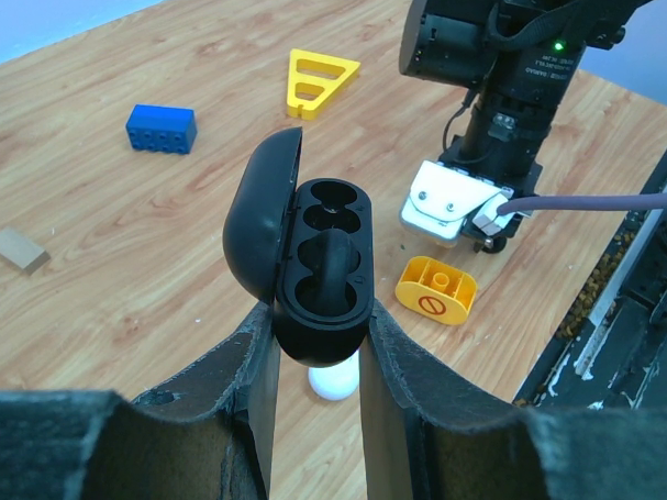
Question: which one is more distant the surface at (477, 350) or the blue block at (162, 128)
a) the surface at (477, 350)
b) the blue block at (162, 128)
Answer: b)

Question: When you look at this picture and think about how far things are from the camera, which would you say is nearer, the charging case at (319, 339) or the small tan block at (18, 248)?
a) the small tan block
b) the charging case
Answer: b)

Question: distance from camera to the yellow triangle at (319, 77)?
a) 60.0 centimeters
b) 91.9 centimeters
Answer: a)

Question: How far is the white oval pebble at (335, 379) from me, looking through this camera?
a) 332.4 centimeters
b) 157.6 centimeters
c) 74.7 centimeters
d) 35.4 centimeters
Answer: d)

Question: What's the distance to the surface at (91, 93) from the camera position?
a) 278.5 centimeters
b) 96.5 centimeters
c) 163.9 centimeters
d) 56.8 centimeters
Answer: d)

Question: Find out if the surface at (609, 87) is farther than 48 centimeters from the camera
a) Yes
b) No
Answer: a)

